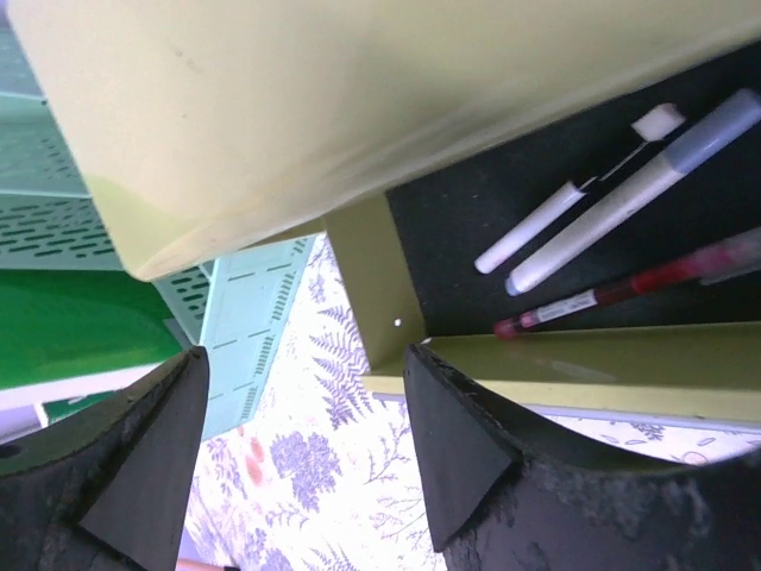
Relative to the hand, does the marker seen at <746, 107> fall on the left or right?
Right.
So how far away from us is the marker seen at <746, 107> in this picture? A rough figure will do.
17 cm.
